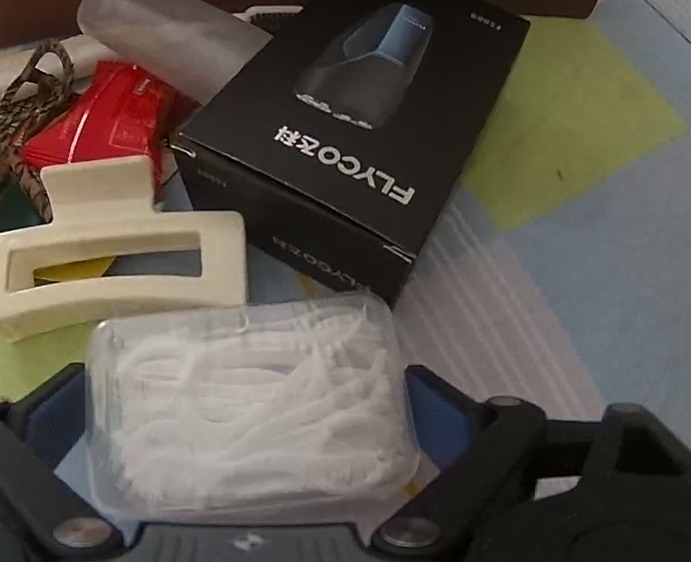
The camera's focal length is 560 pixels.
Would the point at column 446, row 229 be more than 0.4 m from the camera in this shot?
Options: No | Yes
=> No
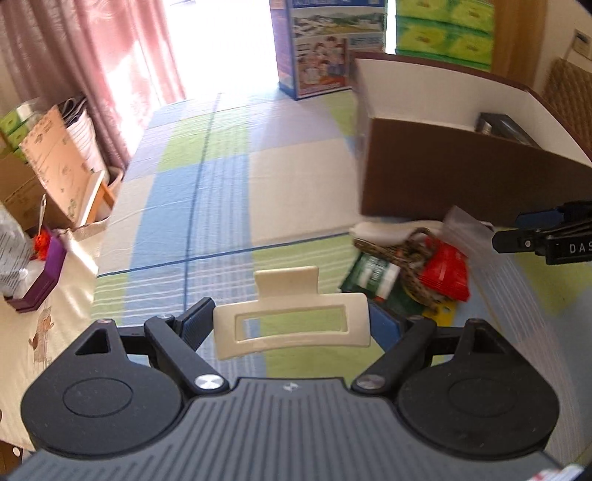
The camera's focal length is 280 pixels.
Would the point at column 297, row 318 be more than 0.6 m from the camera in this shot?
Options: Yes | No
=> No
